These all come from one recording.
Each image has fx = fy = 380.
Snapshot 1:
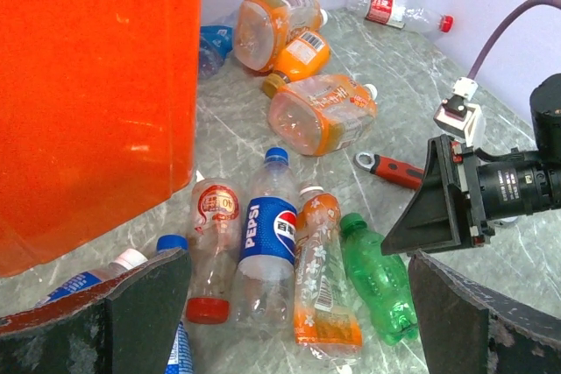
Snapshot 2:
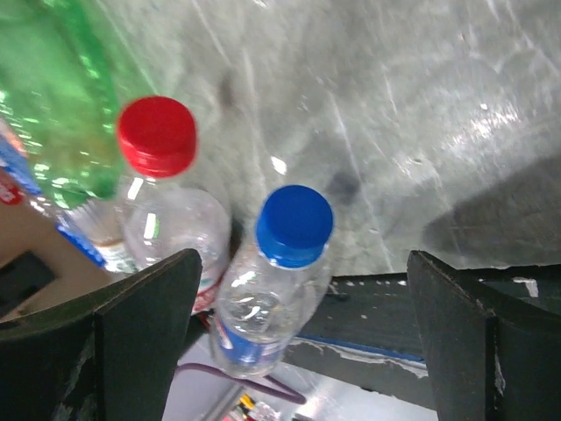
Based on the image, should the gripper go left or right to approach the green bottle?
left
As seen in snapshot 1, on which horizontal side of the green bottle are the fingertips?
left
